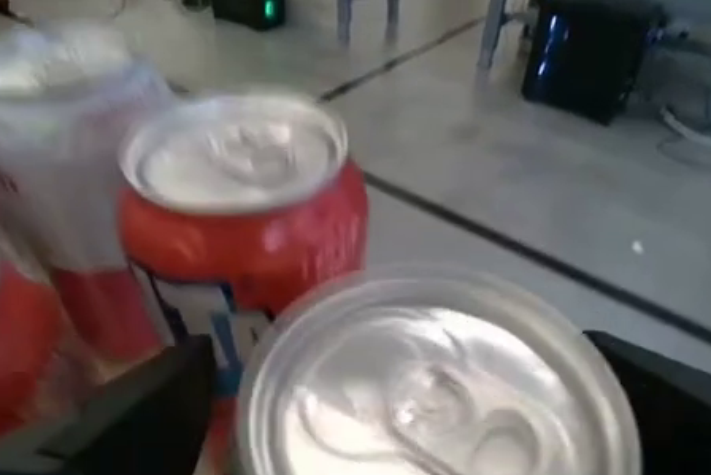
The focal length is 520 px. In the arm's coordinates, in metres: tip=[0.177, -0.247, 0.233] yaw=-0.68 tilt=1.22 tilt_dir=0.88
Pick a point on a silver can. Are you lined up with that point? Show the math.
Silver can: at (437, 420)
Going straight down, the gripper lands at: (391, 368)
Offset right in the image ≈ 0.004 m
Offset up in the image ≈ -0.024 m
Image right, in the arm's axes = (cos(yaw), sin(yaw)) = (cos(-0.68), sin(-0.68)) = (0.778, -0.629)
Image up, in the arm's axes = (-sin(yaw), cos(yaw)) = (0.629, 0.778)
Move = offset right × image right + offset up × image up = 0.004 × (0.778, -0.629) + (-0.024) × (0.629, 0.778) = (-0.012, -0.021) m
New position = tip + move = (0.177, -0.247) + (-0.012, -0.021) = (0.165, -0.268) m
Distance to move = √((-0.012)² + (-0.021)²) = 0.024 m
Lined up (within 0.02 m)? 0.024 ≥ 0.02, so no
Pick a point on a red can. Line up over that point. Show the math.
Red can: at (249, 215)
Going straight down, the gripper lands at: (391, 368)
Offset right in the image ≈ -0.031 m
Offset up in the image ≈ 0.026 m
Image right, in the arm's axes = (cos(yaw), sin(yaw)) = (cos(-0.68), sin(-0.68)) = (0.778, -0.629)
Image up, in the arm's axes = (-sin(yaw), cos(yaw)) = (0.629, 0.778)
Move = offset right × image right + offset up × image up = -0.031 × (0.778, -0.629) + 0.026 × (0.629, 0.778) = (-0.008, 0.040) m
New position = tip + move = (0.177, -0.247) + (-0.008, 0.040) = (0.169, -0.207) m
Distance to move = √((-0.008)² + 0.040²) = 0.041 m
Already lined up (within 0.02 m)? 0.041 ≥ 0.02, so no
